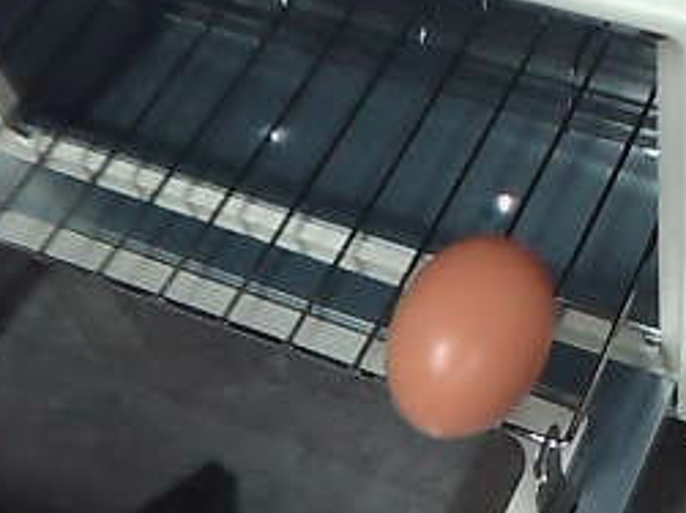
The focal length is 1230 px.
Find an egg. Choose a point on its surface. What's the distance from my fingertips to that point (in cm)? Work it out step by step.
Where the fingertips would meet: pixel (518, 498), depth ≈ 12.3 cm
Egg: pixel (471, 328), depth ≈ 30.2 cm
Ahead = object depth − fingertip depth = 30.2 − 12.3 = 17.9 cm
Right of the fingertips ≈ -1.0 cm
Down from the fingertips ≈ 0.1 cm
Straight-line distance = √(ahead² + right² + down²) = √(17.9² + (-1.0)² + 0.1²) = 17.9 cm
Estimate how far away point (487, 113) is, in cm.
49.3
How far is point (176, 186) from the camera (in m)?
0.430
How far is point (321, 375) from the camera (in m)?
0.443
